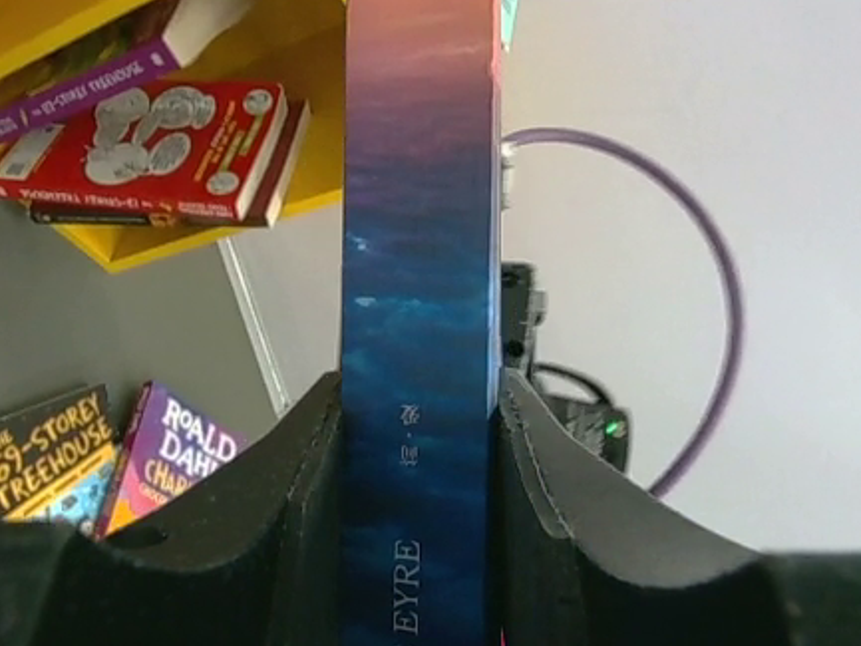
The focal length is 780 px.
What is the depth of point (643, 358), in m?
0.768
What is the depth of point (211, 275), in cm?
79.3
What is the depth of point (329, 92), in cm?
63.6
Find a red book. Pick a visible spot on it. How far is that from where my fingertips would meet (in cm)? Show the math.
Where the fingertips would meet: at (420, 389), depth: about 14.9 cm
Red book: at (170, 148), depth: about 57.7 cm
Ahead = object depth - fingertip depth = 57.7 - 14.9 = 42.8 cm
Right of the fingertips: about -18.4 cm
Down from the fingertips: about -12.4 cm
Total distance = sqrt(ahead^2 + right^2 + down^2) = sqrt(42.8^2 + (-18.4)^2 + (-12.4)^2) = 48.2 cm
